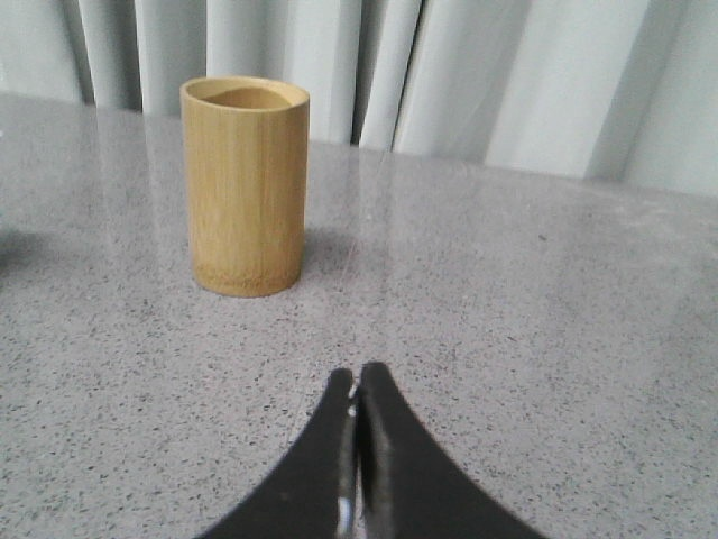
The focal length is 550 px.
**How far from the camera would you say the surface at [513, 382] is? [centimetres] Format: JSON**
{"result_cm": 33.0}

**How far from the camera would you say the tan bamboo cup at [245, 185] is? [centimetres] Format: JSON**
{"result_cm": 33.6}

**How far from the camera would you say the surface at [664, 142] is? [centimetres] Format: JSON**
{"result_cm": 66.7}

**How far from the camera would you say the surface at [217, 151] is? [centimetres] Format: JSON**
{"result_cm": 32.3}

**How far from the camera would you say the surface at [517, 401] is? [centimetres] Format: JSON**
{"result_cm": 31.5}

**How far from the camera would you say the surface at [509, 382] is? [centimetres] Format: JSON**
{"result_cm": 33.0}

